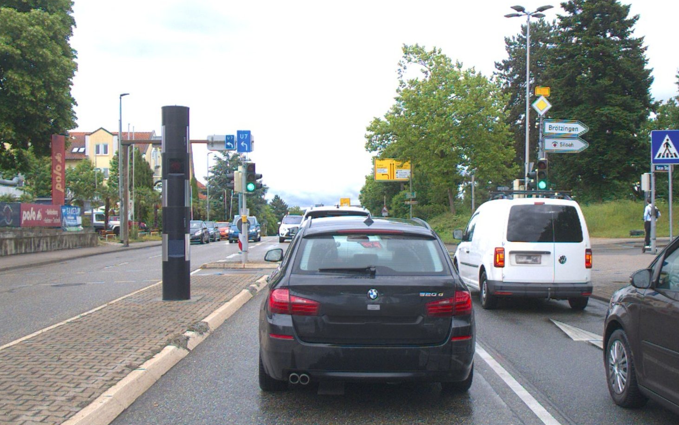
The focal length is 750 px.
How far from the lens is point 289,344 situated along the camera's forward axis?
5.60 m

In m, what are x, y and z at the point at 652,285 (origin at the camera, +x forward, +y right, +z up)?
(5.52, 2.32, -0.52)

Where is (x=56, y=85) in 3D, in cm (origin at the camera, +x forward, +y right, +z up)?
(3957, -1479, 633)

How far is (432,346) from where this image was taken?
5.56m

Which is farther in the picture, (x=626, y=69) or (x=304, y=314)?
(x=626, y=69)

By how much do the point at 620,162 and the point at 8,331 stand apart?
2149 inches

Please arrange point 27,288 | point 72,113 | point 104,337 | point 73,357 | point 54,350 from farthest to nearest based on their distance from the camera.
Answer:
point 72,113, point 27,288, point 104,337, point 54,350, point 73,357

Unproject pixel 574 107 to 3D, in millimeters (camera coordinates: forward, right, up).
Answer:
(58503, 18476, 7812)

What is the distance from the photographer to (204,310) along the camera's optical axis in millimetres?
11025

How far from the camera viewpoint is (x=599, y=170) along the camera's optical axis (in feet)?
197

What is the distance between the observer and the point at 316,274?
565 centimetres

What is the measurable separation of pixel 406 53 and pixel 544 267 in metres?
45.2

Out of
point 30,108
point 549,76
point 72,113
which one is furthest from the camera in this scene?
point 549,76

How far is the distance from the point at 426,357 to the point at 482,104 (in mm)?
49529

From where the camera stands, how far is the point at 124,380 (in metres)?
6.38

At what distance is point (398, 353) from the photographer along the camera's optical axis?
219 inches

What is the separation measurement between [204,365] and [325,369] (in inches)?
97.1

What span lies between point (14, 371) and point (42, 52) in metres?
32.8

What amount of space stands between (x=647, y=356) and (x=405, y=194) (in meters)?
60.7

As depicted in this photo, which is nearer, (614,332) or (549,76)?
(614,332)

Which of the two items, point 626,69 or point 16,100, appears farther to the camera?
point 626,69

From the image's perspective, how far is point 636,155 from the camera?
58.0m

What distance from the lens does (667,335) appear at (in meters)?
5.34
